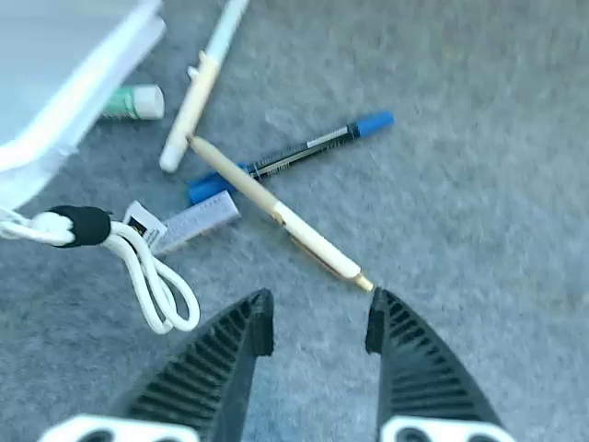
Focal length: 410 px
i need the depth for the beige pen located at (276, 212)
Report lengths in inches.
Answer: 9.7 inches
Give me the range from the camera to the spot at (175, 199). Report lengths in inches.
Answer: 10.3 inches
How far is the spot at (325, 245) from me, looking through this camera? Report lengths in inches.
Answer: 9.8 inches
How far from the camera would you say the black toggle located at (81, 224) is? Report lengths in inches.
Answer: 6.0 inches
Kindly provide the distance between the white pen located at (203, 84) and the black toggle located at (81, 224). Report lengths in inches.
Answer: 5.7 inches
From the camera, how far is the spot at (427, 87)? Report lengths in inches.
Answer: 11.2 inches
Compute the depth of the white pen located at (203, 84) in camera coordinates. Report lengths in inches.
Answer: 10.5 inches
